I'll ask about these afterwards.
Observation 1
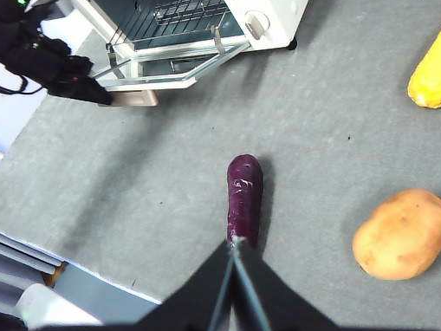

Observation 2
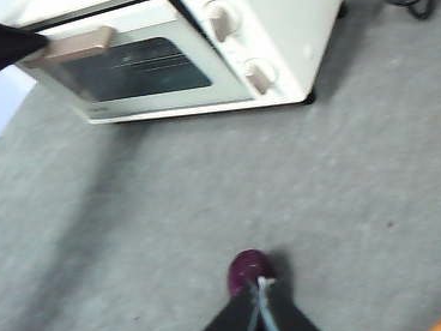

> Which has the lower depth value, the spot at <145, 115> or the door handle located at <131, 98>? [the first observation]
The door handle located at <131, 98>.
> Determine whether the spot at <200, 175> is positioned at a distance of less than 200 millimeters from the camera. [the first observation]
No.
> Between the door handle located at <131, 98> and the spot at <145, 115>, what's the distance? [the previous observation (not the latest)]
Somewhere around 118 millimeters.
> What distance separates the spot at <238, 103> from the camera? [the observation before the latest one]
Roughly 591 millimeters from the viewpoint.
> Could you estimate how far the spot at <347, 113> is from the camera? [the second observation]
Roughly 571 millimeters from the viewpoint.
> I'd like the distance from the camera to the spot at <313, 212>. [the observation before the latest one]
Depth: 435 millimeters.
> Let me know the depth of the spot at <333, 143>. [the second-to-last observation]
I'd say 468 millimeters.
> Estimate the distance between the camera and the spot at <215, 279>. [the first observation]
It's about 98 millimeters away.
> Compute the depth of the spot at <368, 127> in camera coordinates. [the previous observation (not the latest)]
About 454 millimeters.
